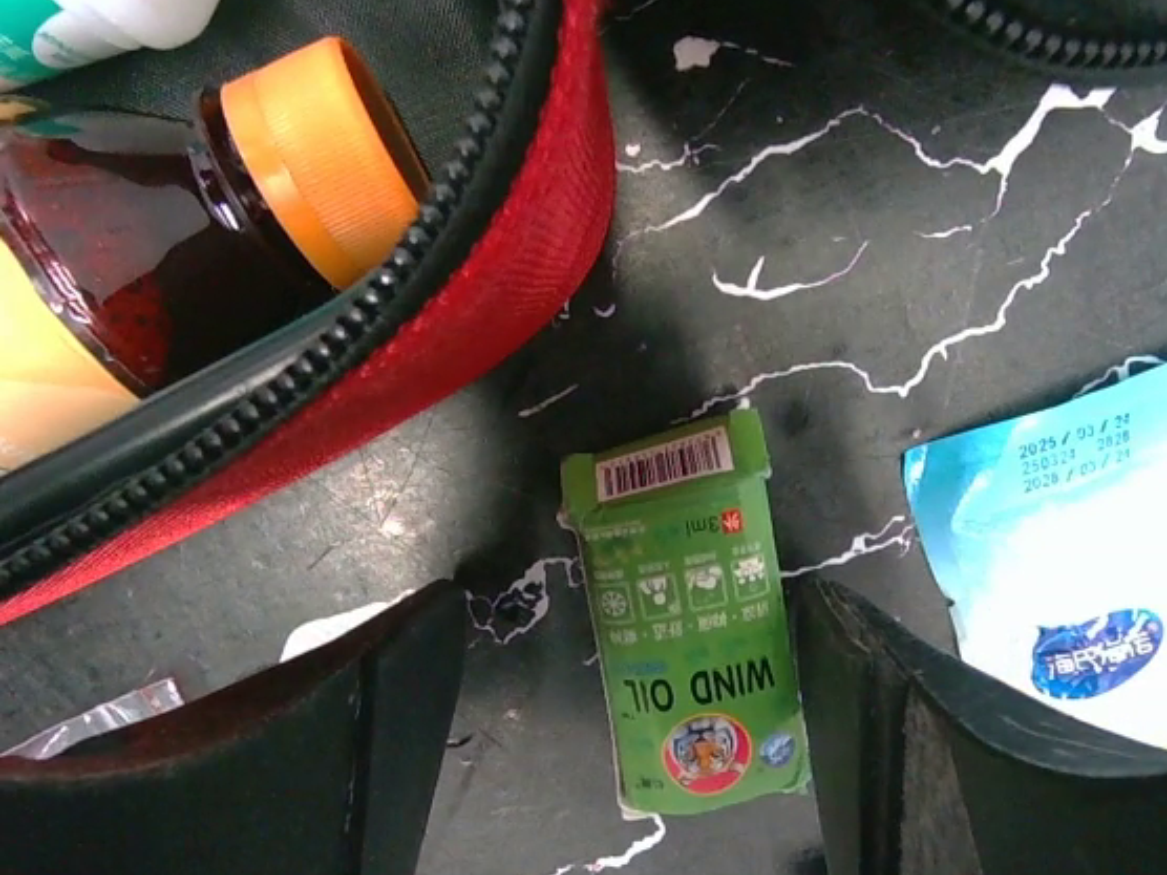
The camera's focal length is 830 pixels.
Depth estimate for the orange cap, please. Use mm.
98 mm
Quick one: depth of the white bottle? Use mm.
96 mm
width of the green box? Use mm.
32 mm
